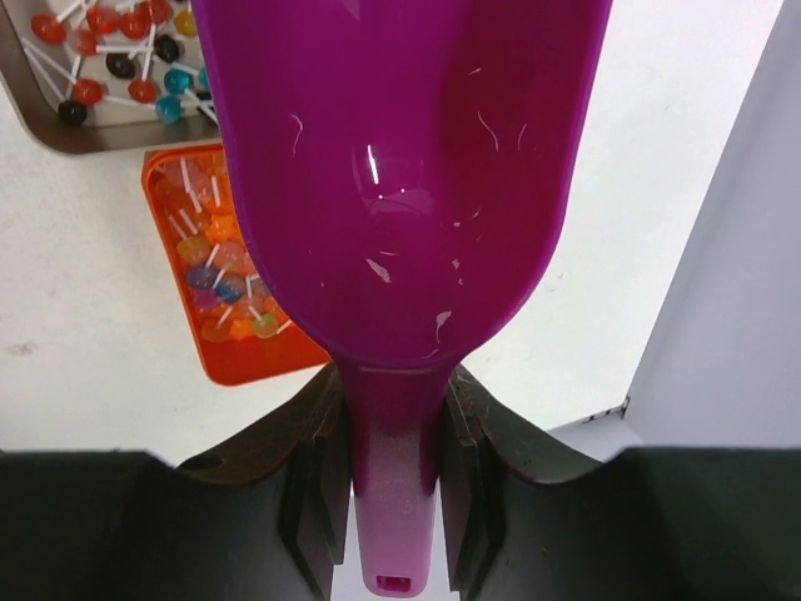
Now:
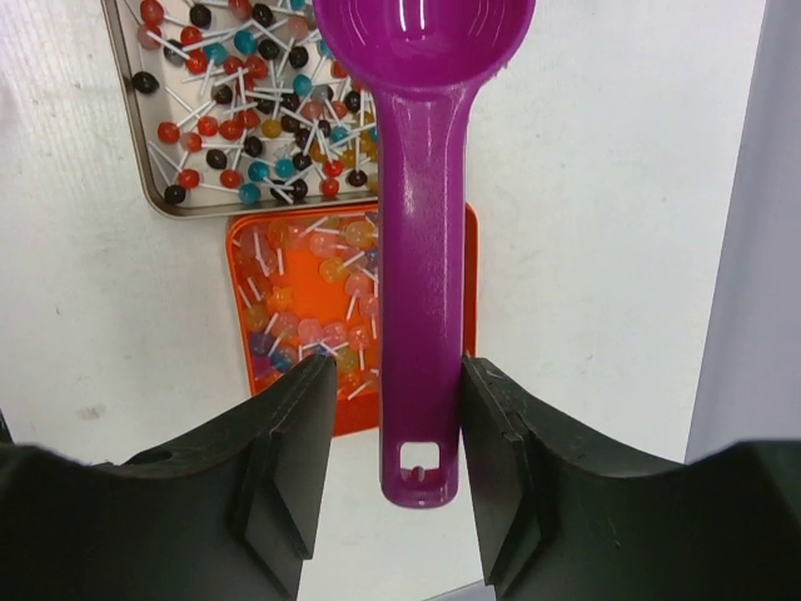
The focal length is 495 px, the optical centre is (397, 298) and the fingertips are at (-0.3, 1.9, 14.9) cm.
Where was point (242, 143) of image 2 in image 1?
[151, 44]
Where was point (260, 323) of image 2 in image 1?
[200, 256]
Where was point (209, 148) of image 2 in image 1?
[108, 52]
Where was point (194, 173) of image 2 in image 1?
[94, 84]
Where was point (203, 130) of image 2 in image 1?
[95, 27]
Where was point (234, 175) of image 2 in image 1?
[146, 88]
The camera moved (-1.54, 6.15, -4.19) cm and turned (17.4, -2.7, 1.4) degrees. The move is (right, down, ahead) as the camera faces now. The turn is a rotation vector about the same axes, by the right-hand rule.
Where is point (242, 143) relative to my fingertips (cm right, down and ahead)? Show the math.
In image 1: (151, 44)
Lens distortion: small
With the camera's turn undone = (151, 44) rotated by (-17.4, 2.7, -1.4) degrees = (197, 221)
Shift in y = 221 - 143 = 78 px
Pixels from centre = 221 - 298 = -77 px
Depth = (focal length * move down - pixels from centre * move ahead) / shift = (495 * 6.15 - (-77) * (-4.19)) / 78 = (3044.25 - 322.63) / 78 = 2721.62 / 78 = 34.9 cm
Right of the camera ≈ -11.1 cm
Down from the camera ≈ -11.1 cm
Offset = (right, down, depth) - fingertips = (-11.1, -11.1, 34.9) - (-0.3, 1.9, 14.9) = (-10.8, -13.0, 20.0) cm
Would closing now pinch that exact spot? no
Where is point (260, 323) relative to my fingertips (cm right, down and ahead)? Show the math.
In image 1: (200, 256)
Lens distortion: small
With the camera's turn undone = (200, 256) rotated by (-17.4, 2.7, -1.4) degrees = (224, 412)
Shift in y = 412 - 323 = 89 px
Pixels from centre = 412 - 298 = 114 px
Depth = (focal length * move down - pixels from centre * move ahead) / shift = (495 * 6.15 - 114 * (-4.19)) / 89 = (3044.25 - (-477.66)) / 89 = 3521.91 / 89 = 39.6 cm
Right of the camera = (x - centre x) * depth / focal length = (260 - 397) * 39.6 / 495 = -11.0 cm
Down from the camera = (y - centre y) * depth / focal length = (323 - 298) * 39.6 / 495 = 2.0 cm
Offset = (right, down, depth) - fingertips = (-11.0, 2.0, 39.6) - (-0.3, 1.9, 14.9) = (-10.7, 0.1, 24.7) cm
Would closing now pinch that exact spot? no
